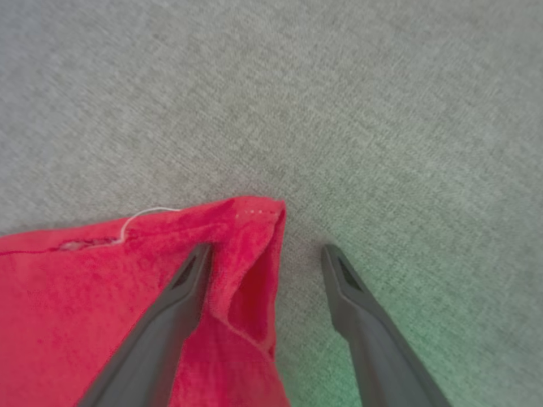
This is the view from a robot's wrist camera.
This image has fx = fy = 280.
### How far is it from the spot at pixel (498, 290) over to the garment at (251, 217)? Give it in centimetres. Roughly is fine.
About 8 centimetres apart.

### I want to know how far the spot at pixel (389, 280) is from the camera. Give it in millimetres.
Maybe 91 millimetres.

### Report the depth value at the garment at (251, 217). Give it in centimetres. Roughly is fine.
The depth is 9 centimetres.

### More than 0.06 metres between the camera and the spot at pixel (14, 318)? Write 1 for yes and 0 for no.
1

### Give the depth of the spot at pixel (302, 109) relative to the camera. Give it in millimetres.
92 millimetres.

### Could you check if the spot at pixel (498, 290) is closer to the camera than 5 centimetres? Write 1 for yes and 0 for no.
0

